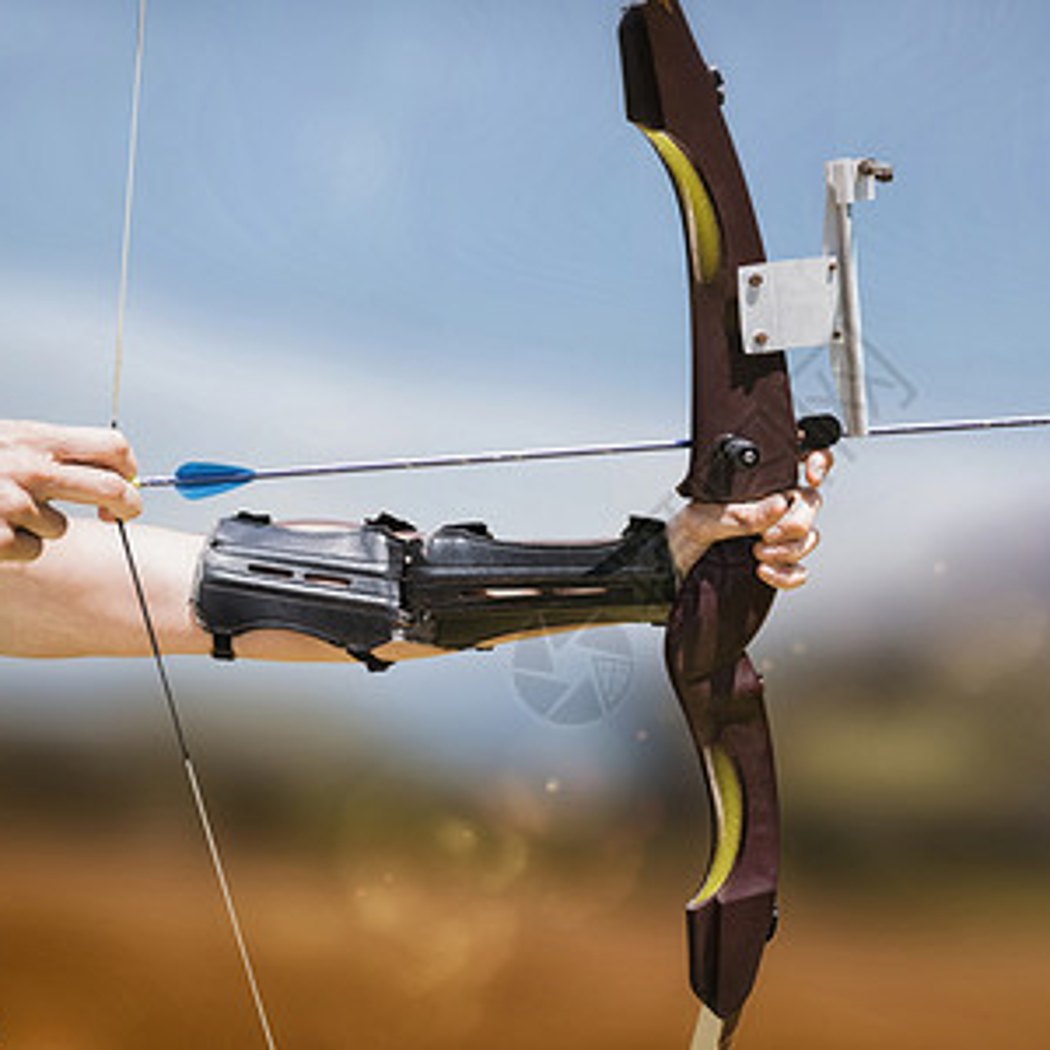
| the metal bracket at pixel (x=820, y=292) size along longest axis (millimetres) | 174 |
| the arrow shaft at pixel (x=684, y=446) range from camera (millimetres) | 1169 |
